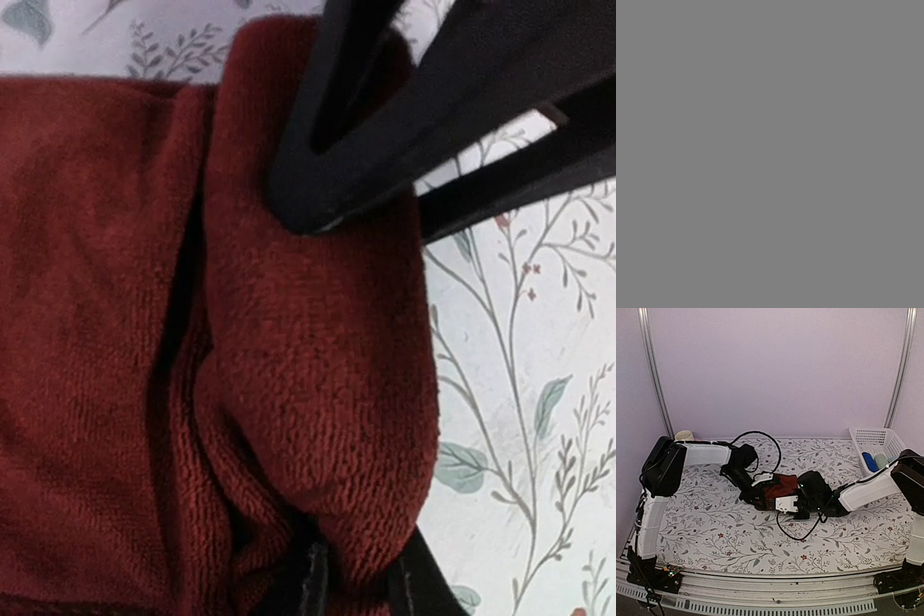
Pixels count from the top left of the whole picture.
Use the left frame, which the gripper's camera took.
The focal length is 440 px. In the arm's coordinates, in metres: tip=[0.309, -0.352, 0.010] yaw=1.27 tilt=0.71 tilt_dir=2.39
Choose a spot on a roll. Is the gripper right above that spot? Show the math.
Roll: pixel (322, 386)
Where the gripper would land: (337, 507)
Gap right in the image ≈ -0.014 m
Gap up in the image ≈ 0.033 m
Image right, in the arm's axes = (cos(yaw), sin(yaw)) = (cos(1.27), sin(1.27)) = (0.296, 0.955)
Image up, in the arm's axes = (-sin(yaw), cos(yaw)) = (-0.955, 0.296)
Move = gap right × image right + gap up × image up = -0.014 × (0.296, 0.955) + 0.033 × (-0.955, 0.296) = (-0.036, -0.004) m
Goal = tip + move = (0.309, -0.352) + (-0.036, -0.004) = (0.273, -0.356) m
Length of the move = √((-0.036)² + (-0.004)²) = 0.036 m
Lined up (within 0.02 m)? 0.036 ≥ 0.02, so no
